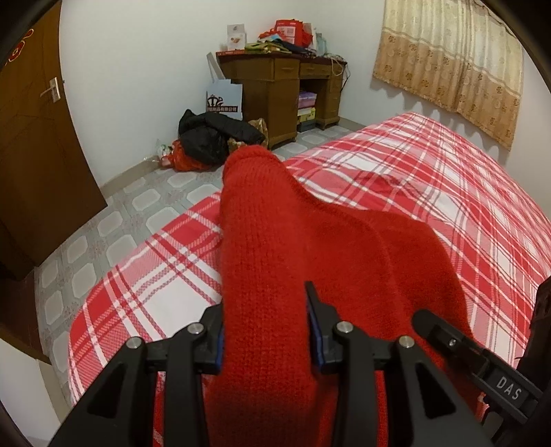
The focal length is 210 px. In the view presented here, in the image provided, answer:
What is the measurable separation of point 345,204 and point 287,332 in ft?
0.58

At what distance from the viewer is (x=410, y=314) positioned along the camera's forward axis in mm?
106

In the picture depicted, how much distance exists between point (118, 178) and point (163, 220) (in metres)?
0.62

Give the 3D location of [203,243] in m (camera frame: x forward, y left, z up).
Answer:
(0.184, 0.060, -0.008)

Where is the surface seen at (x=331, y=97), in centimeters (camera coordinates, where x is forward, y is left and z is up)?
(164.8, -59.6, 132.0)

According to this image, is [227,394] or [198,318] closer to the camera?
[227,394]

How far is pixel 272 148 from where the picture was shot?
5.030 ft

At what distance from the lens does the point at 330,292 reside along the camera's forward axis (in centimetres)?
12.6

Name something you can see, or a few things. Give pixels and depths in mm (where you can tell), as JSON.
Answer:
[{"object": "red knit", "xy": [275, 258], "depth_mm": 97}, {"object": "red knitted garment", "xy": [310, 247]}, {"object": "grey tiled floor", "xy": [114, 222], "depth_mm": 1014}, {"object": "bed", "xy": [431, 178], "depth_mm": 278}]

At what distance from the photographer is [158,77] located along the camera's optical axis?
993 millimetres

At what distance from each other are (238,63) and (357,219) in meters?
1.59

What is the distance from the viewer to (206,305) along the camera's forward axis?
141 millimetres

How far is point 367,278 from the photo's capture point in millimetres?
129

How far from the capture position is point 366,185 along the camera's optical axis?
24.2cm

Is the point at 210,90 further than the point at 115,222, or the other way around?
the point at 210,90

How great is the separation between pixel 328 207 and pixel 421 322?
11.0cm

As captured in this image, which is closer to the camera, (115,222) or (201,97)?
(115,222)

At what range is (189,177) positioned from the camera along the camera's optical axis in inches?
50.67
